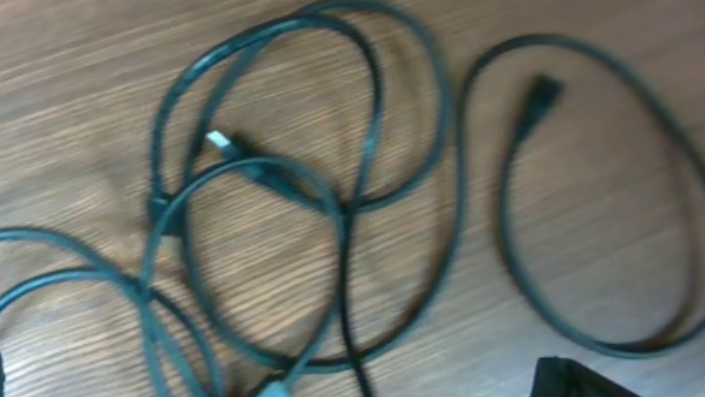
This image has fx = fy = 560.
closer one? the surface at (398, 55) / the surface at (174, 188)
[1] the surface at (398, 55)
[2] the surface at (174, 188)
2

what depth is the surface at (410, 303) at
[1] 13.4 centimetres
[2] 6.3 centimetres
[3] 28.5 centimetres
3

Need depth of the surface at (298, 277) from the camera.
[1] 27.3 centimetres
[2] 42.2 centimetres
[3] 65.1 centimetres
1

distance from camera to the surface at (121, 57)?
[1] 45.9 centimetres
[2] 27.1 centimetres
2

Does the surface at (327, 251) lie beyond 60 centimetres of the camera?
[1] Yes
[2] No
2

